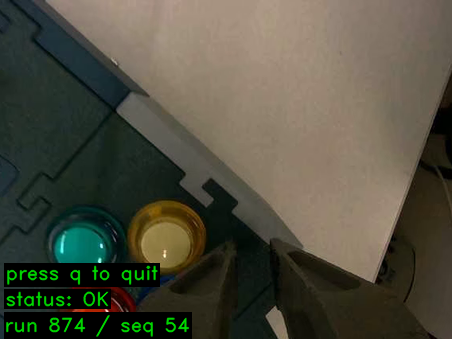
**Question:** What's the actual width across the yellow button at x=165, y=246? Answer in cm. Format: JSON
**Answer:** {"answer_cm": 3.2}

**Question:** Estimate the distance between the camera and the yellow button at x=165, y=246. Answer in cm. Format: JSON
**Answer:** {"answer_cm": 14.1}

